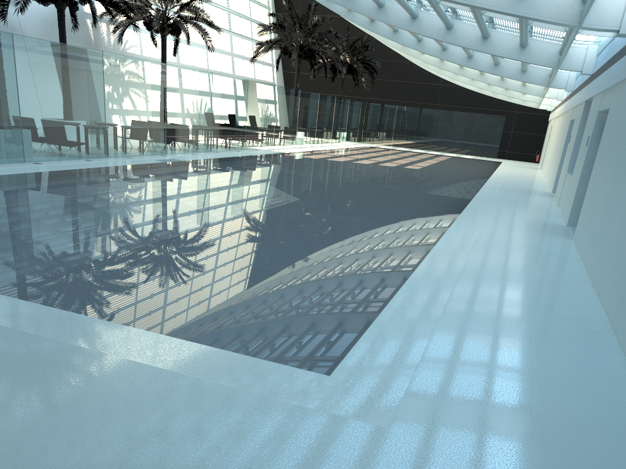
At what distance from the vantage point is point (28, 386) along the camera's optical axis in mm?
3249

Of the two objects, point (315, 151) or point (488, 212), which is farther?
point (315, 151)

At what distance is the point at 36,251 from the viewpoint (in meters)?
6.32

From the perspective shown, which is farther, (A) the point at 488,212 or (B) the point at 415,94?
(B) the point at 415,94

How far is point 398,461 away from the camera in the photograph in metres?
2.84

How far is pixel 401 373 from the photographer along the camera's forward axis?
13.1 ft

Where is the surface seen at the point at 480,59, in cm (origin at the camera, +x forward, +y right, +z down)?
(2097, 588, -603)

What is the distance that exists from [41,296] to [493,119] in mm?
36315

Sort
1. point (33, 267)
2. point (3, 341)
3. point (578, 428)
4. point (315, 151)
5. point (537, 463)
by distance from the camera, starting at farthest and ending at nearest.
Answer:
point (315, 151) > point (33, 267) > point (3, 341) > point (578, 428) > point (537, 463)

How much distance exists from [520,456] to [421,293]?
3185mm

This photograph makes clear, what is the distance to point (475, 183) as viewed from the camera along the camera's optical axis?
19.9 meters

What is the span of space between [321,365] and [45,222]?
5377 millimetres

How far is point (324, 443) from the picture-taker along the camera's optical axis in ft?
9.66

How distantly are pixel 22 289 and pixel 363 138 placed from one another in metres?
36.7

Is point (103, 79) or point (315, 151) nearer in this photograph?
point (103, 79)

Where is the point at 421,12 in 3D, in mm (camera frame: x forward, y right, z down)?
(15609, 2793, -5633)

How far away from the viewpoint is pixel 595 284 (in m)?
7.01

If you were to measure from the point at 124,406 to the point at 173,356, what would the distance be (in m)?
0.81

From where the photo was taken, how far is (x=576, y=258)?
28.7 feet

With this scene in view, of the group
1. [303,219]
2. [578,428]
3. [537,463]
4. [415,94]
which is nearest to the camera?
[537,463]

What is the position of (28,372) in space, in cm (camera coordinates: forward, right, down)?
(342, -182, 87)

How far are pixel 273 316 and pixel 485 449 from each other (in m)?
2.42

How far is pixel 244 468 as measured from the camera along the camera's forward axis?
8.67ft
